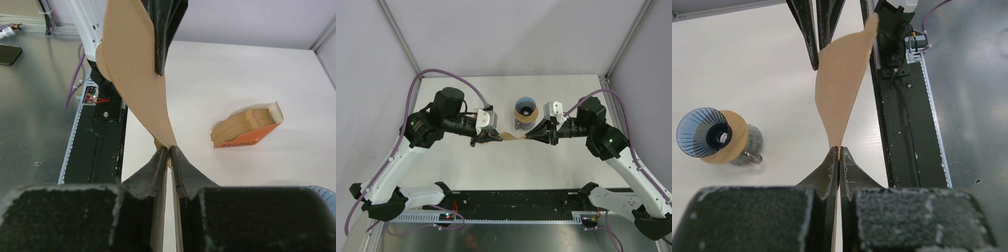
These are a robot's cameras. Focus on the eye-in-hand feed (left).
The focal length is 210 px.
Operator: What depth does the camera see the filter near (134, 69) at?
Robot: About 0.133 metres
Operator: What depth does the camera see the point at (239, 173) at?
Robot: About 0.521 metres
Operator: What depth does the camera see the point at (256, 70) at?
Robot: About 0.724 metres
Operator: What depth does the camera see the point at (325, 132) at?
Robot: About 0.612 metres
